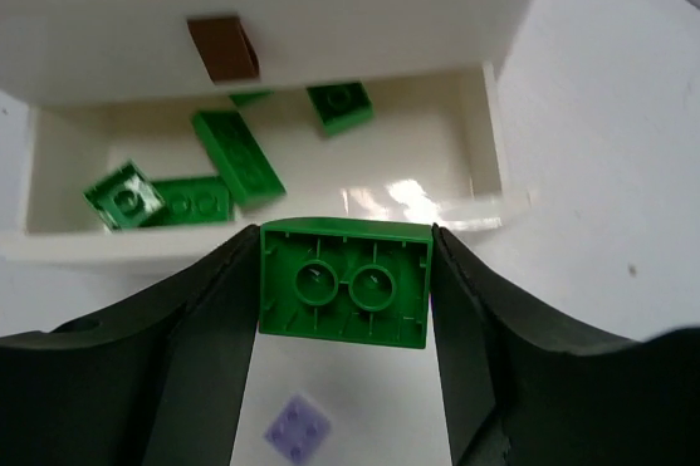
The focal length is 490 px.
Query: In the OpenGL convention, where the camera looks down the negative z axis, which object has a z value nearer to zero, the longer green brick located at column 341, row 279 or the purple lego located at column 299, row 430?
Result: the longer green brick
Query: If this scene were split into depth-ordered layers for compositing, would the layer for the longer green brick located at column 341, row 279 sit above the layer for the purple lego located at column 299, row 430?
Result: yes
